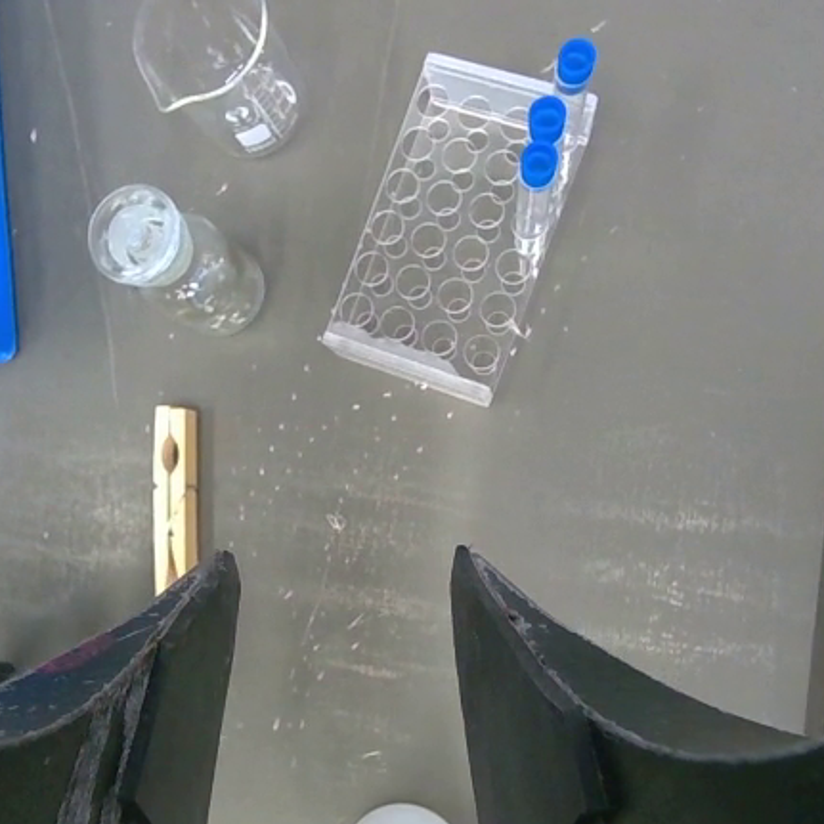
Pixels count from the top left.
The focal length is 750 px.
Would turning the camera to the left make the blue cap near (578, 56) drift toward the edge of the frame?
yes

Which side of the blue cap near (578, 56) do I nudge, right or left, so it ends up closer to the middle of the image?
right

